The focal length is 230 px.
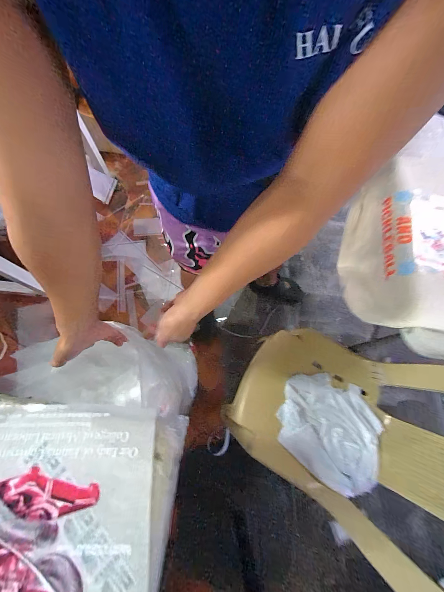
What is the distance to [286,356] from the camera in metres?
0.70

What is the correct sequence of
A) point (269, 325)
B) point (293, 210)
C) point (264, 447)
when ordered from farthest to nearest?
point (269, 325) → point (264, 447) → point (293, 210)

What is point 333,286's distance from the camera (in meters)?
1.23

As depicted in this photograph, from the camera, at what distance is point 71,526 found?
11.70 inches

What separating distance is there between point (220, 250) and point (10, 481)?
1.380ft

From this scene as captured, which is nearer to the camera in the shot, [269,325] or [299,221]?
[299,221]

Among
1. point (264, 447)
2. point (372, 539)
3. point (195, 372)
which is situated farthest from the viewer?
point (195, 372)

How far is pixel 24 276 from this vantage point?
31.33 inches

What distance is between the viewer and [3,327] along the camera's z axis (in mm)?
1133

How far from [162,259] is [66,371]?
748mm

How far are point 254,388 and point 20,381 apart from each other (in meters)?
0.59

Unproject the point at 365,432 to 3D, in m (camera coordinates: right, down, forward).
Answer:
(0.387, 0.368, 0.633)

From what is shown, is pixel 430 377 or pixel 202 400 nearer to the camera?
pixel 430 377

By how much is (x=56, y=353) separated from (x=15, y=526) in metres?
0.23

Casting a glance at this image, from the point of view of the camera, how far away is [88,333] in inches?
17.00

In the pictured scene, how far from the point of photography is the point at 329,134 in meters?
0.21

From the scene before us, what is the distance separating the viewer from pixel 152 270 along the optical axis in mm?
1236

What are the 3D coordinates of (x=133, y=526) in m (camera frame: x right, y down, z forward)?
(-0.113, 0.292, 0.298)

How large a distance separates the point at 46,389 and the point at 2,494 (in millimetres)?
312

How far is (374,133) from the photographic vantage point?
198 mm

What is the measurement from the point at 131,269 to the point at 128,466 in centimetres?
103.8

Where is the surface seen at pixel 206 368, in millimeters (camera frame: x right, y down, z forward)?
(-79, 361, 1170)

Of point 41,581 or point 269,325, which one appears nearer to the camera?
point 41,581
